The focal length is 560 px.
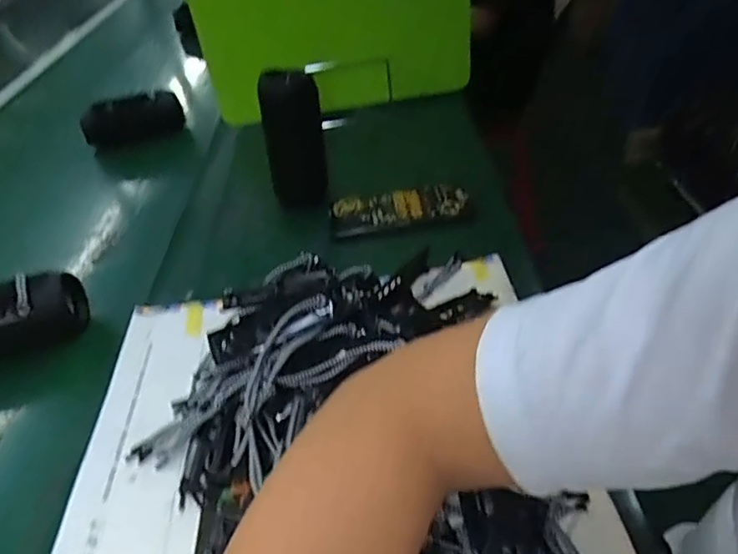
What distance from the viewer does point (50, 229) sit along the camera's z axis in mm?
989

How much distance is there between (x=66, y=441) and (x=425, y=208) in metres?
0.446

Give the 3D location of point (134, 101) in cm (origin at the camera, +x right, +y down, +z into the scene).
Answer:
(-36.4, -27.3, 87.6)

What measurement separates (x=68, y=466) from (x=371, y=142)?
1.562 feet

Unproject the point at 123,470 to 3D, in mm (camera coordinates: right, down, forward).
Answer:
(-185, 145, 424)

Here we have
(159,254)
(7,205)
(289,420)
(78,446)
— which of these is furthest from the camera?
(7,205)

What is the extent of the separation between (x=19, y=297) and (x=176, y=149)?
0.444m

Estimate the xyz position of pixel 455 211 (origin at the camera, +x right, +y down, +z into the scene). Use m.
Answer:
(0.096, -0.073, 0.627)

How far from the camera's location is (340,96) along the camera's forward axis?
3.229ft

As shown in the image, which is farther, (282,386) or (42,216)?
(42,216)

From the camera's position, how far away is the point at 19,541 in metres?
0.530

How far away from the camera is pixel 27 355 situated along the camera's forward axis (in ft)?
1.820

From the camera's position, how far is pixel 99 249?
68.0 centimetres

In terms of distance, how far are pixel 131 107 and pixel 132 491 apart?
65.8 centimetres

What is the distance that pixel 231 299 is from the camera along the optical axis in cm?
46.3

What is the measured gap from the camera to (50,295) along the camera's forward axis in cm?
55.4

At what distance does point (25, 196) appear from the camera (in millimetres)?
957

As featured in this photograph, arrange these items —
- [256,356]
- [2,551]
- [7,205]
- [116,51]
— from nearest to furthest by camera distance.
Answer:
[256,356], [2,551], [7,205], [116,51]

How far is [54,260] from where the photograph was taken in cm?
102.3

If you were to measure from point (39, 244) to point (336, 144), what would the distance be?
64.3 centimetres

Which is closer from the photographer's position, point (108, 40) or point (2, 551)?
point (2, 551)

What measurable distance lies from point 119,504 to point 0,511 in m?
0.212

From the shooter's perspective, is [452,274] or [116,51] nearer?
[452,274]
